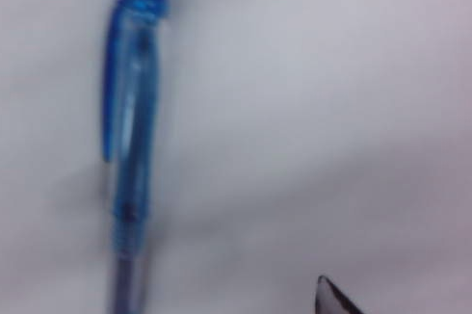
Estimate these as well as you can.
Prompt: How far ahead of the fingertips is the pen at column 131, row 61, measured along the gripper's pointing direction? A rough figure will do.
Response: 4 cm.

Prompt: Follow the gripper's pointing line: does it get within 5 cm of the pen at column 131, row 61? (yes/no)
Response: Yes.

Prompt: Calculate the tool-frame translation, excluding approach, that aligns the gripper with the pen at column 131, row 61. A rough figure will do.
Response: Left by 1 cm, then up by 3 cm.

